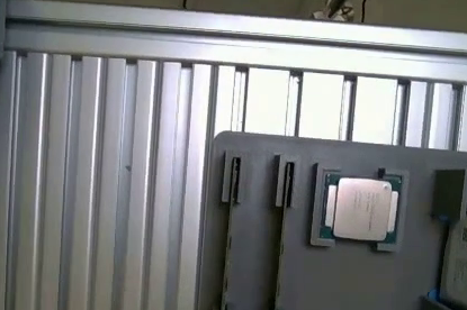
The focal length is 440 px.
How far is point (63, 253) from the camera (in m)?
0.330
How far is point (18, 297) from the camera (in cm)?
33.0
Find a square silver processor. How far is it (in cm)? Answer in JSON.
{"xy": [367, 204], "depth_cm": 30.5}
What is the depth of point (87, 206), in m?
0.328
